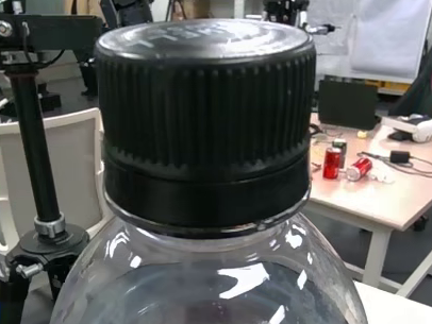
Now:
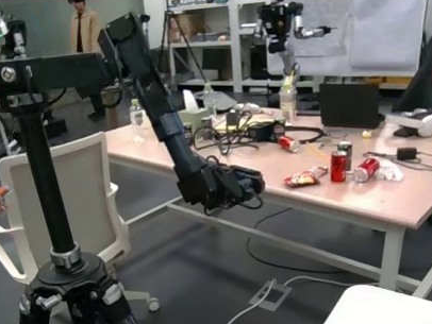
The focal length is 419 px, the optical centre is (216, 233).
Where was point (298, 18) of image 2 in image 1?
[303, 14]
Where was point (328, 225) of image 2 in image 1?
[315, 223]
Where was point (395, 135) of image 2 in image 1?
[389, 138]
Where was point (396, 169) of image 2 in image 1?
[388, 171]
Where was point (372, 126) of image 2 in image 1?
[368, 128]
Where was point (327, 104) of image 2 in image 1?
[325, 102]
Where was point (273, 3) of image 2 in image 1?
out of view
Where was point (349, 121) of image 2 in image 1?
[345, 120]
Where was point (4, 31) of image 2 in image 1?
out of view
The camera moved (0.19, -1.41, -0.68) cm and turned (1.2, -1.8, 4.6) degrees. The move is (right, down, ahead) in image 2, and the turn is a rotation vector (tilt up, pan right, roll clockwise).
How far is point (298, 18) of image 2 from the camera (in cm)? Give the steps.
Match in image 1: (303, 14)
Lens distortion: small
Corrected for the turn = (303, 14) rotated by (-1.2, 1.8, -4.6) degrees = (298, 17)
Disparity in y = 17 - 18 = -1 px, too small to triangulate
Depth ≈ 457.3 cm
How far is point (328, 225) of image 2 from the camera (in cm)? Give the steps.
Match in image 1: (315, 223)
Lens distortion: small
Corrected for the turn = (315, 223) rotated by (-1.2, 1.8, -4.6) degrees = (328, 223)
Disparity in y = 223 - 225 = -2 px, too small to triangulate
Depth ≈ 270.6 cm
